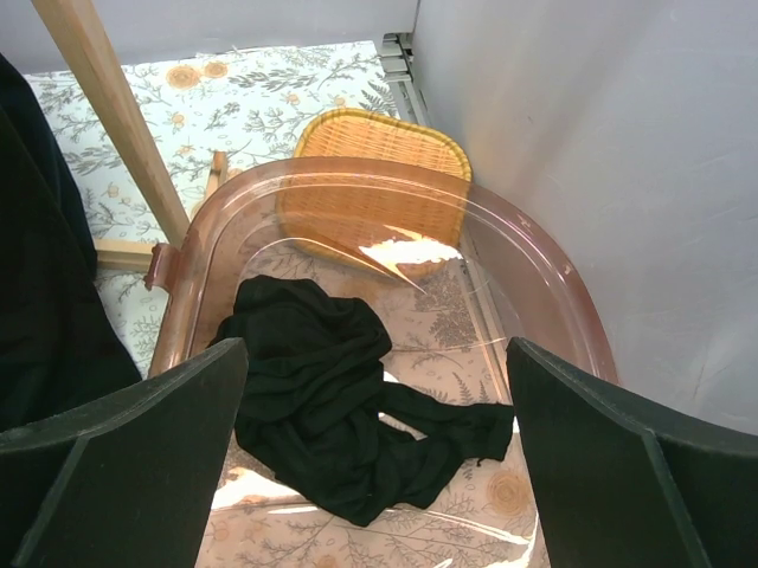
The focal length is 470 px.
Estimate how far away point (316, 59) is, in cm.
61.1
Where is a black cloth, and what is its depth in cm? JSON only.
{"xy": [64, 360], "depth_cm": 38.0}
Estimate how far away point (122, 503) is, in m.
0.079
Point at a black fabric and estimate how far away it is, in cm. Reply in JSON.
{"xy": [316, 393], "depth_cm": 35.6}
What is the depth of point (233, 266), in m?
0.429
